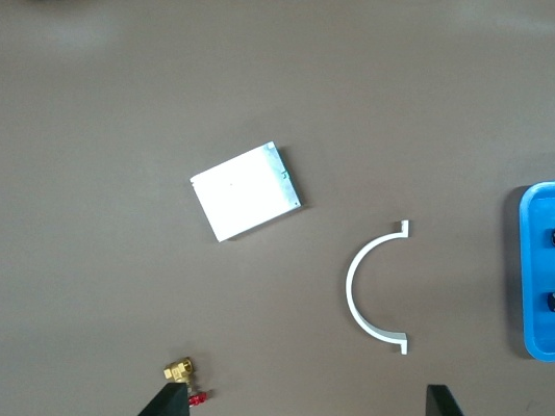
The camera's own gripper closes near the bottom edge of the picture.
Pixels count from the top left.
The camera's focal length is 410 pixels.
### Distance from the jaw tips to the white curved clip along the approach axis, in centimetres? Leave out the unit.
43.0

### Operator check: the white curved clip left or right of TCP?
right

